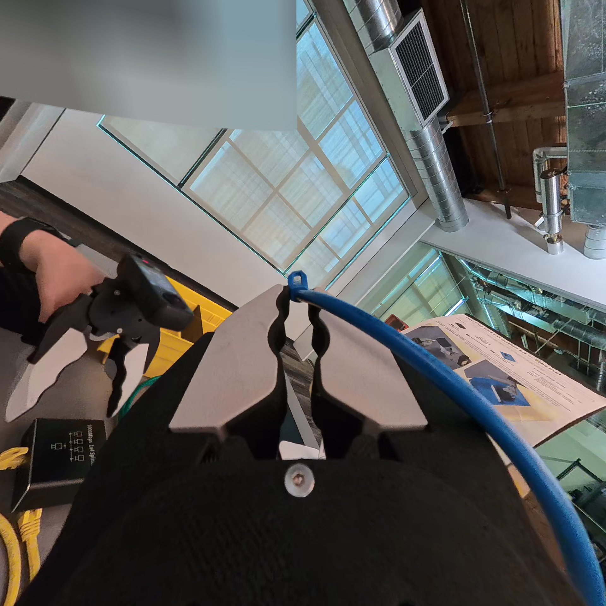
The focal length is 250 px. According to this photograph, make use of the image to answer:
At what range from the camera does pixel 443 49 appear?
8.025 ft

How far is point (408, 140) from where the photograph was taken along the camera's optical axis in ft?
8.464

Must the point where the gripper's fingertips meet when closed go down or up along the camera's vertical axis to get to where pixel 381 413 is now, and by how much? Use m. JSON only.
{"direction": "down", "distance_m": 0.036}

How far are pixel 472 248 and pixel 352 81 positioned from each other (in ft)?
7.494

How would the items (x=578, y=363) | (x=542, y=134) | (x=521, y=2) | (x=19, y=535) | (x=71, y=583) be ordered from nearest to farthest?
(x=71, y=583) < (x=19, y=535) < (x=521, y=2) < (x=542, y=134) < (x=578, y=363)

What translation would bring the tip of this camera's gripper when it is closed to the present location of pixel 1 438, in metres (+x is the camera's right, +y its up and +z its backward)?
(-0.297, -0.141, -0.106)

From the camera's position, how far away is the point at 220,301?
3.185 meters

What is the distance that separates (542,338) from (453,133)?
4.143 meters

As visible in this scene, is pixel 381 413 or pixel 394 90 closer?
pixel 381 413

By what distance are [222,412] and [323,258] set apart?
3637 millimetres

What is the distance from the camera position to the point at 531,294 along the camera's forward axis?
3.148 meters

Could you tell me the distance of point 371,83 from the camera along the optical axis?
2.689 meters

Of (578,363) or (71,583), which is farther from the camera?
(578,363)

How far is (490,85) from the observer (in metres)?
2.401

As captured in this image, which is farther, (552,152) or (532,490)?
(552,152)

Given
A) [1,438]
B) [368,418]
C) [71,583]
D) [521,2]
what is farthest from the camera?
[521,2]

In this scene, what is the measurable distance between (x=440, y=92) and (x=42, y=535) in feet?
10.221

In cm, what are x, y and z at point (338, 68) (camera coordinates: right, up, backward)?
(36.1, 241.1, -260.9)

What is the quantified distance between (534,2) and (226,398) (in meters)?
3.183

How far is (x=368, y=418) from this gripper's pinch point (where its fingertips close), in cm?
9.0

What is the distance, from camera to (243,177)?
9.029 ft

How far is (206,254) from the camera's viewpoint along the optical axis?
9.445ft

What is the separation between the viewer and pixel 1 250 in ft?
0.905

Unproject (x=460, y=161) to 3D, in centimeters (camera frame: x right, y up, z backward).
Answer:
(200.9, 180.7, -325.3)

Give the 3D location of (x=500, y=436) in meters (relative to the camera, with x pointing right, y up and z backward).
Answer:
(0.047, -0.032, -0.060)

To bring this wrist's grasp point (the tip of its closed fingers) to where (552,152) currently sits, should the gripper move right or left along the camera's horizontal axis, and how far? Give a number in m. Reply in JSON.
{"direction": "right", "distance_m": 1.935}

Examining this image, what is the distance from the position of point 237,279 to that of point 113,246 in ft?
4.162
